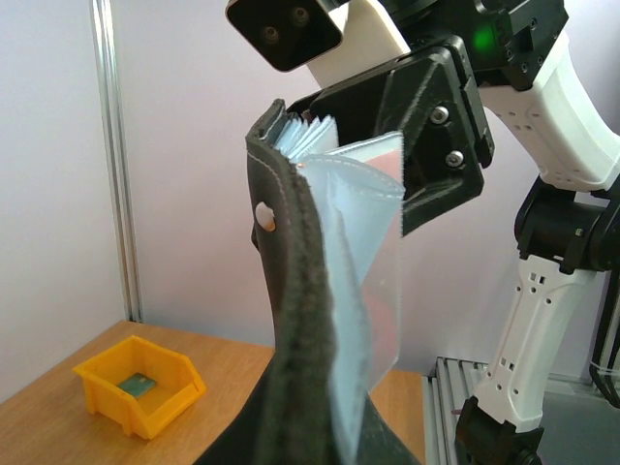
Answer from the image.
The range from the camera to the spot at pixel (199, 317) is 35.7 in.
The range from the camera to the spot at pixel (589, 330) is 27.4 in.
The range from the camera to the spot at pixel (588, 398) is 26.6 in.
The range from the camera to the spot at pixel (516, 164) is 26.1 in.
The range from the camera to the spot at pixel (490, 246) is 27.9 in.
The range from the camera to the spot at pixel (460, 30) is 9.7 in.
